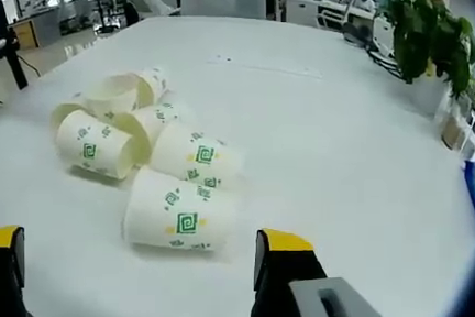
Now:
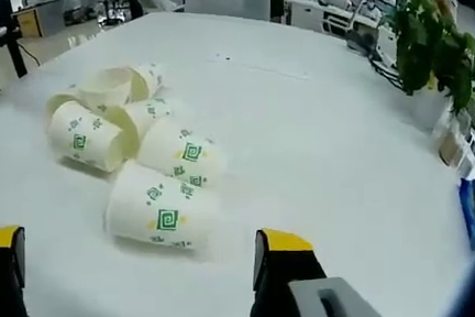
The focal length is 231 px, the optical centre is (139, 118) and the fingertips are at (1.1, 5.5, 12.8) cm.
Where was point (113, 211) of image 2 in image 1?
[131, 219]
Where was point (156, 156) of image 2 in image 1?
[168, 161]
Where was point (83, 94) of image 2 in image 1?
[89, 102]
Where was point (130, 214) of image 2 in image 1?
[147, 220]
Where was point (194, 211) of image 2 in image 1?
[213, 214]
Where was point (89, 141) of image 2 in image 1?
[99, 149]
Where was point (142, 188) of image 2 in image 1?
[159, 194]
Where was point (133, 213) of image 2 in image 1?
[150, 220]
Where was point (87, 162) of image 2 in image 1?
[97, 170]
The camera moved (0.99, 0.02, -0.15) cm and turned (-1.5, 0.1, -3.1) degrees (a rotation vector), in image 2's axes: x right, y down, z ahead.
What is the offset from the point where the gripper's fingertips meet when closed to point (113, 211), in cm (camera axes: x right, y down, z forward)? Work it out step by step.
Same point in image 1: (131, 219)
Lens distortion: too large to triangulate
Depth ≈ 17.0 cm
Right of the camera ≈ -2.0 cm
Down from the camera ≈ 7.4 cm
Offset = (right, down, depth) − fingertips = (-2.0, 7.4, 17.0) − (1.1, 5.5, 12.8) = (-3.1, 1.9, 4.2) cm
Would the fingertips close on that exact spot? no
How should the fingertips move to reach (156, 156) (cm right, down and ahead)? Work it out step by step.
Same point in image 1: (168, 161)
Lens distortion: small
With the camera's turn undone = (168, 161) rotated by (1.5, -0.1, 3.1) degrees = (165, 156)
Disparity in x = 165 − 156 = 9 px, too small to triangulate
Depth ≈ 22.3 cm
Right of the camera = (x − centre x) × depth ÷ focal length = (156 − 139) × 22.3 ÷ 231 = 1.6 cm
Down from the camera = (y − centre y) × depth ÷ focal length = (156 − 118) × 22.3 ÷ 231 = 3.7 cm
Offset = (right, down, depth) − fingertips = (1.6, 3.7, 22.3) − (1.1, 5.5, 12.8) = (0.5, -1.8, 9.5) cm
Would the fingertips close on that exact spot? no
